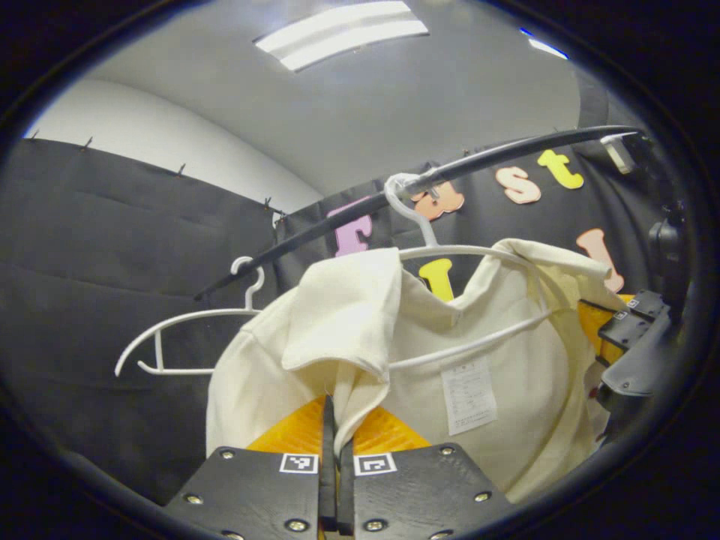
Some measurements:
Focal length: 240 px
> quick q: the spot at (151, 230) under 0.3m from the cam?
No
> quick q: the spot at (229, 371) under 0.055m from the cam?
No
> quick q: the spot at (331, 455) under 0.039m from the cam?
No
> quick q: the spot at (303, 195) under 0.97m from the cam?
No
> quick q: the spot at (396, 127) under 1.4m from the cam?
No
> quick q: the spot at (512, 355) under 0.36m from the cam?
Yes
